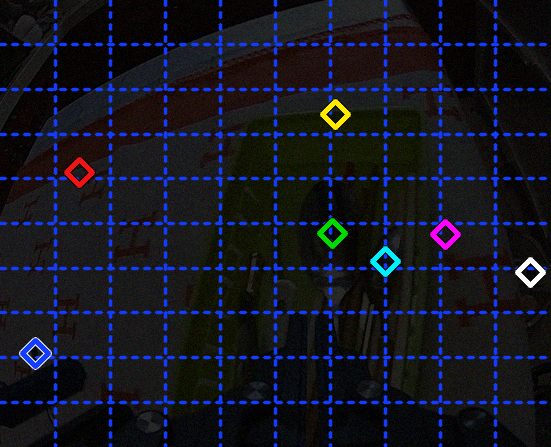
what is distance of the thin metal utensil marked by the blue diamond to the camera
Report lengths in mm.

274 mm.

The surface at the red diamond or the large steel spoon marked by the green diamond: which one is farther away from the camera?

The surface at the red diamond.

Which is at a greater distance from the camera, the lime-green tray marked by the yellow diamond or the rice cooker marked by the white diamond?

The rice cooker.

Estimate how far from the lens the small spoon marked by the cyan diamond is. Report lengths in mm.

176 mm.

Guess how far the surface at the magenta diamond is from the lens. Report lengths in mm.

188 mm.

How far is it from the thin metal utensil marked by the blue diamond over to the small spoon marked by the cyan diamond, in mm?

348 mm.

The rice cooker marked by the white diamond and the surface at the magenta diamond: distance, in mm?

561 mm.

